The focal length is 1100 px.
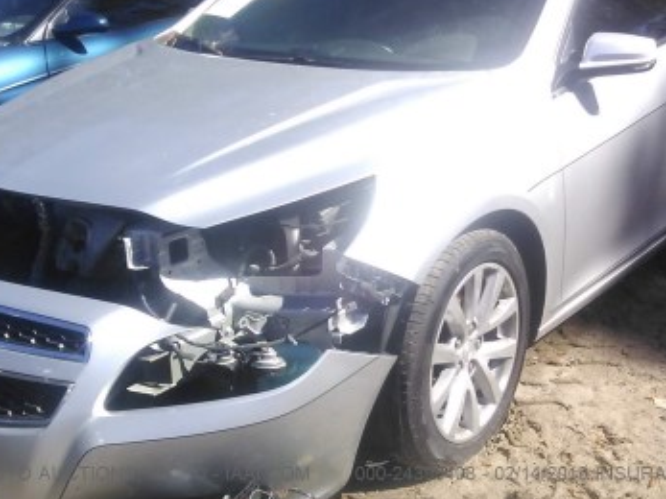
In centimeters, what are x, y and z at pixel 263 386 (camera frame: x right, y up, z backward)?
(-18, -36, -290)

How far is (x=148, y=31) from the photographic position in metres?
6.30

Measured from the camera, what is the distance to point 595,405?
13.2 ft

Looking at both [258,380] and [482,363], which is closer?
[258,380]

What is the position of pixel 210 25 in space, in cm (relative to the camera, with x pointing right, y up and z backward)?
(-52, 94, -463)

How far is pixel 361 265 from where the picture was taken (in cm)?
305

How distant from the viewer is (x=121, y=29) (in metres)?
6.21

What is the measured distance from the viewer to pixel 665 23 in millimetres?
4486

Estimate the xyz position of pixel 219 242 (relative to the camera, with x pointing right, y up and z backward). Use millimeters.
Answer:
(-323, 19, -3155)

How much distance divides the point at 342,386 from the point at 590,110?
61.0 inches

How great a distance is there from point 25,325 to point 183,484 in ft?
1.91

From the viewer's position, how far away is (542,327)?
12.7 feet

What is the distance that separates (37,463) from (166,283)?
568 millimetres

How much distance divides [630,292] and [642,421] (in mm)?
1135

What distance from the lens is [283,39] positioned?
4264mm

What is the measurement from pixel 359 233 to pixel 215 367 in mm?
571

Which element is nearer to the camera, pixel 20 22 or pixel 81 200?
pixel 81 200

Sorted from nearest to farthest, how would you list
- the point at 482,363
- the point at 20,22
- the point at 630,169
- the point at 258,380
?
the point at 258,380 → the point at 482,363 → the point at 630,169 → the point at 20,22

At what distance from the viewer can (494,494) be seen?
11.4 feet

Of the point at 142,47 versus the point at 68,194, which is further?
the point at 142,47

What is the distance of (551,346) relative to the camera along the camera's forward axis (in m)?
4.48

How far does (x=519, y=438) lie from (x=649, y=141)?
130 centimetres

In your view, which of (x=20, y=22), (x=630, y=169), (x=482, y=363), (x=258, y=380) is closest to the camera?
(x=258, y=380)
